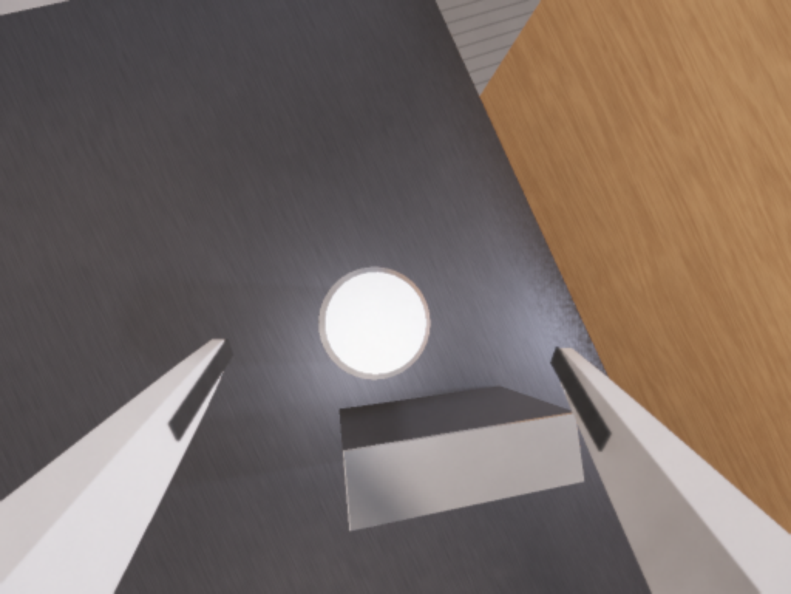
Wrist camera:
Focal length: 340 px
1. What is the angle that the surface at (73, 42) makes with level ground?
0 deg
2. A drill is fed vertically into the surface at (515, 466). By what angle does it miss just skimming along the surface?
90 deg
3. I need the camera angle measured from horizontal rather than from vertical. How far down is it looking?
78 deg
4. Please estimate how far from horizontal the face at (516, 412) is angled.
90 deg
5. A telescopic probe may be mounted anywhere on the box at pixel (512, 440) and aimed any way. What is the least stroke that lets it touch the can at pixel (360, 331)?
4.0 cm
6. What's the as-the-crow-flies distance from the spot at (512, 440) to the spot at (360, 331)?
12.3 cm
